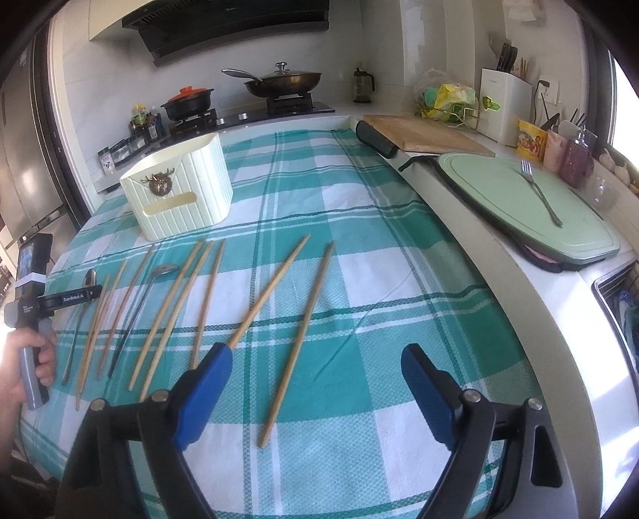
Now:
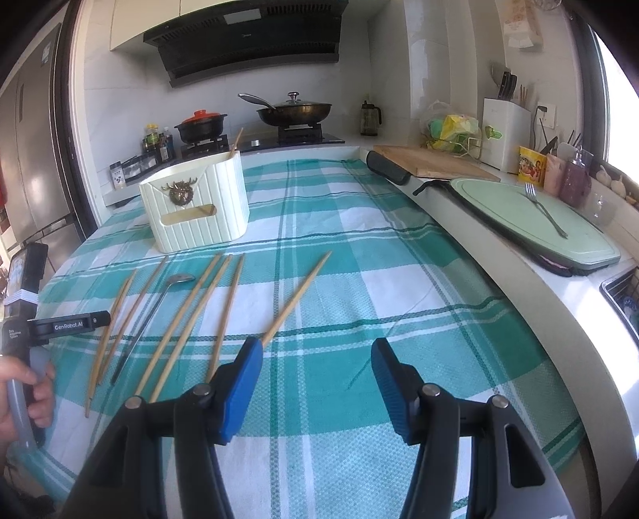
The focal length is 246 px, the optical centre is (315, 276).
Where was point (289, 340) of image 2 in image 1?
[262, 330]
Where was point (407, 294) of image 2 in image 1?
[382, 281]
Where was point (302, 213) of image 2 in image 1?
[284, 191]
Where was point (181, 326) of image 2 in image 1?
[166, 318]
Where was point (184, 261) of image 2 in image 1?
[169, 249]
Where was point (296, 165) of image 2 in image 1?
[284, 137]
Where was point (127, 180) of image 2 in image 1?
[116, 164]
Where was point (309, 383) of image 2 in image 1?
[279, 373]
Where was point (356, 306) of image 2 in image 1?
[329, 294]
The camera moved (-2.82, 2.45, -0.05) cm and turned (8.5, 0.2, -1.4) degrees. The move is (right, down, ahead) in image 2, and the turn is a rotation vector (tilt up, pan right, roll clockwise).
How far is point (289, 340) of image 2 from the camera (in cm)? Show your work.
Same point in image 1: (262, 330)
Lens distortion: small
Corrected for the turn = (262, 330) rotated by (-8.5, -0.2, 1.4) degrees = (257, 368)
Disparity in x = 257 − 289 = -32 px
Pixels from centre = 257 − 315 = -58 px
Depth = (focal length × move right − pixels from centre × move ahead) / disparity = (246 × (-2.82) − (-58) × (-0.05)) / (-32) = (-693.72 − 2.9) / (-32) = -696.62 / (-32) = 21.8 cm
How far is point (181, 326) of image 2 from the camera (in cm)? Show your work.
Same point in image 1: (166, 318)
Lens distortion: too large to triangulate
Depth by eye ≈ 22.7 cm
